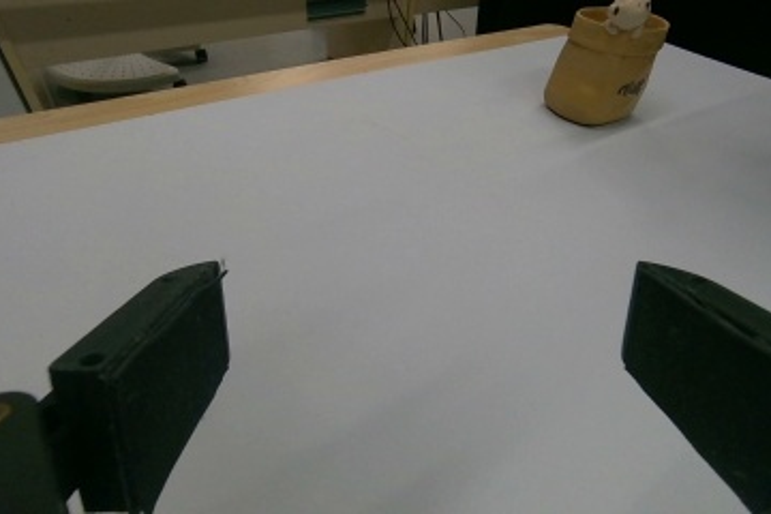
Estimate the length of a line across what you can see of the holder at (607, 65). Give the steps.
Actual span ≈ 7.4 cm
Edges: (563, 48), (647, 81)
Span in the image = √((647 − 563)² + (81 − 48)²) = 90 px
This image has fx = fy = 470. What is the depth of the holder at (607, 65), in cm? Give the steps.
Distance = focal length × actual span ÷ span in the image = 470 × 7.4 ÷ 90 = 38.6 cm
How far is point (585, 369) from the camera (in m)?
0.211
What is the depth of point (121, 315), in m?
0.073
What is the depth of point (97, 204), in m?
0.286
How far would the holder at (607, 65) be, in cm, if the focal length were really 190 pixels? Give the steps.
Distance = focal length × actual span ÷ span in the image = 190 × 7.4 ÷ 90 = 15.6 cm
